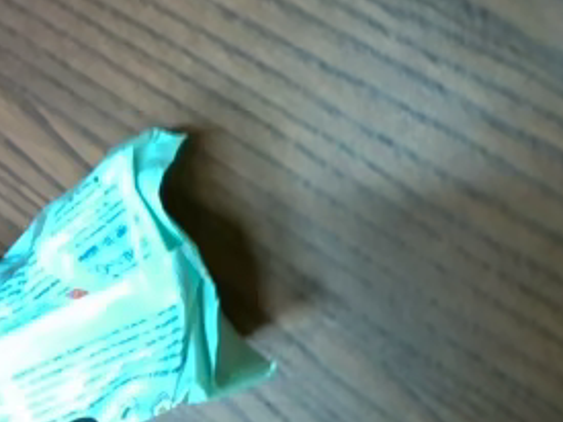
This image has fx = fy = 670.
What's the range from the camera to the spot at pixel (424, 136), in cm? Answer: 17.4 centimetres
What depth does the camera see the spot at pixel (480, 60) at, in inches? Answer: 6.5 inches
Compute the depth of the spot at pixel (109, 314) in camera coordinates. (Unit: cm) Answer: 18.0 centimetres
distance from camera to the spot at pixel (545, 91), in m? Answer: 0.161 metres
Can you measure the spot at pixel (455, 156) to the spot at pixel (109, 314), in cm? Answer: 9.9 centimetres
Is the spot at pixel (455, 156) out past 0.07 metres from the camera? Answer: Yes
